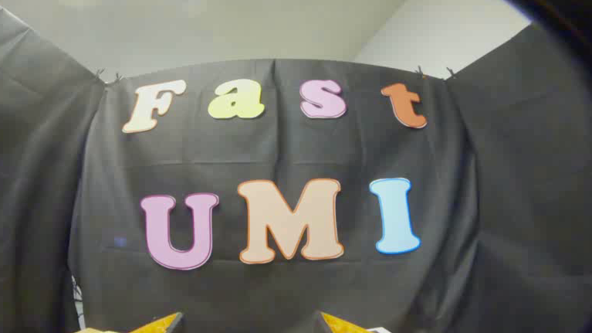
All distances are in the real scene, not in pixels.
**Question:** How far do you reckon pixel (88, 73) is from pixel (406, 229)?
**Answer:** 174.8 centimeters

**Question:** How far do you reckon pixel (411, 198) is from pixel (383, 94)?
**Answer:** 57.7 centimeters

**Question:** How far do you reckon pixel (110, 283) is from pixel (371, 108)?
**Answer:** 142.2 centimeters

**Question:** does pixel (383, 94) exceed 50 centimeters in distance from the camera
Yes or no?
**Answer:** yes

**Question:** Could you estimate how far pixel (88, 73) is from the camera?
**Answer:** 94.5 centimeters

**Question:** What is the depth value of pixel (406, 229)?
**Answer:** 88.5 centimeters

